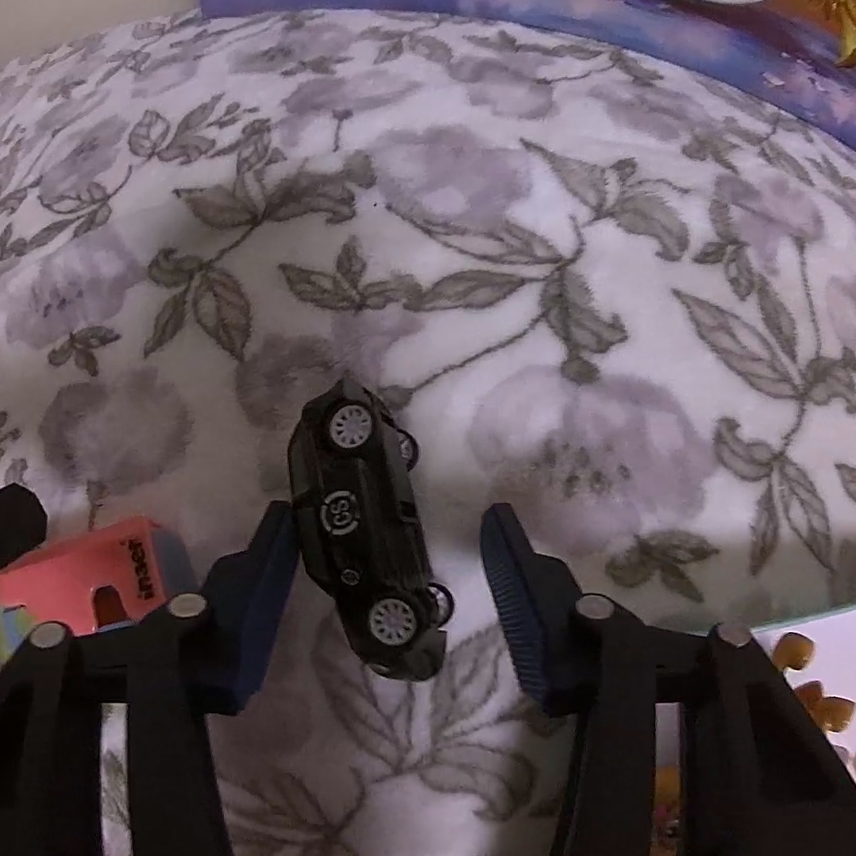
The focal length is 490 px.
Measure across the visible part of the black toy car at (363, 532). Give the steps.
True size ≈ 2.8 cm
Opposite edges: (301, 547), (419, 520)
Apparent size = √((419 - 301)² + (547 - 520)²) = 121 px
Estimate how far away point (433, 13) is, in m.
0.246
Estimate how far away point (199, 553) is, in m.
0.132
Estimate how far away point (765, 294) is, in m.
0.149
